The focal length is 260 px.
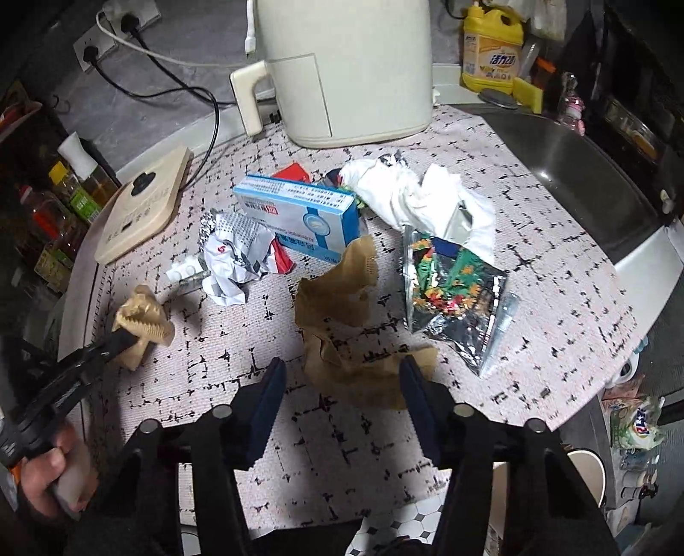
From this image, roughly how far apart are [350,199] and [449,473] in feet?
0.635

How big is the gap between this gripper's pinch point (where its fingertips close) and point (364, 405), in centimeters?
5.4

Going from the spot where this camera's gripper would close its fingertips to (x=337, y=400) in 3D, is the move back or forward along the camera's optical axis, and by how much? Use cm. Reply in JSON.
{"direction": "forward", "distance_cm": 4.0}

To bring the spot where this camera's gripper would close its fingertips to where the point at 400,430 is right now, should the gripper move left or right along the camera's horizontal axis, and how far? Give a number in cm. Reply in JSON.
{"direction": "right", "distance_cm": 3.8}

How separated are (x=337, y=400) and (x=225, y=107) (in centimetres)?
50.9

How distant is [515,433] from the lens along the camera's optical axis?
0.202ft

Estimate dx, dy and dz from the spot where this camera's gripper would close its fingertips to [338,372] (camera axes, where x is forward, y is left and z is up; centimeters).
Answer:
(4.1, 0.3, -1.6)

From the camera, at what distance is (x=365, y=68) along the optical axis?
0.649 ft

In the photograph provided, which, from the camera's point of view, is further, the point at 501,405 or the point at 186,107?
the point at 186,107

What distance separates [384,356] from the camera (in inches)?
7.01

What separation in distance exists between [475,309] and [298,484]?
0.168 meters

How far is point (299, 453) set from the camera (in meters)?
0.154

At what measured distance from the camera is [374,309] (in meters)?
0.197

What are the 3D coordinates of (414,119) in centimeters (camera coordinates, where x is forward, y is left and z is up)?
(26.7, -9.0, 21.6)

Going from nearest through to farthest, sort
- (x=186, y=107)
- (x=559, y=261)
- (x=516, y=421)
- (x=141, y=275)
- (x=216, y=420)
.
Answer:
(x=216, y=420)
(x=516, y=421)
(x=559, y=261)
(x=141, y=275)
(x=186, y=107)

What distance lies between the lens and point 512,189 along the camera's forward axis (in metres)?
0.229

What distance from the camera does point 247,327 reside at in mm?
205

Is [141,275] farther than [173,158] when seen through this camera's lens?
No

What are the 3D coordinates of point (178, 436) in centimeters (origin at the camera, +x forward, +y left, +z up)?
(6.1, 5.1, -4.5)

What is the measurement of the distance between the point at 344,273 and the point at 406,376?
79mm

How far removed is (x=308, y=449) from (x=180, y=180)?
1.299 ft

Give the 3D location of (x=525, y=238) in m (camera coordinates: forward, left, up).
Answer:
(0.204, -0.176, 0.052)

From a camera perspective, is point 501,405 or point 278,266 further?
point 278,266

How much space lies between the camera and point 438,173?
219 mm

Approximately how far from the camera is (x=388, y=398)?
162mm

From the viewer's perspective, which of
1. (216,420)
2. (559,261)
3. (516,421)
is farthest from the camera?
(559,261)

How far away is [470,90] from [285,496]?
700 millimetres
